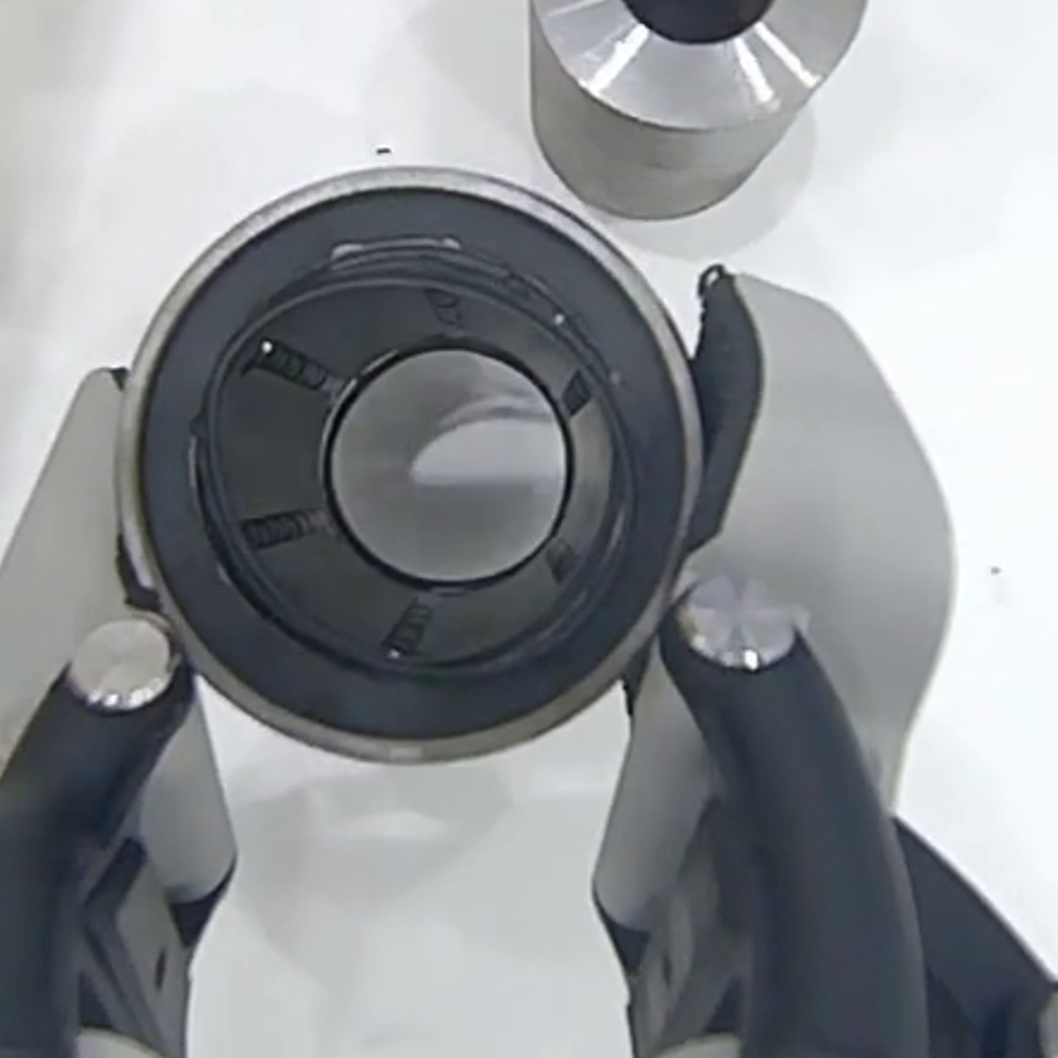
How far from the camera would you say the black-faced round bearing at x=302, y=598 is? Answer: 4.1 inches.
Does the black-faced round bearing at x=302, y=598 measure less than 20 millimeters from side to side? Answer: No.
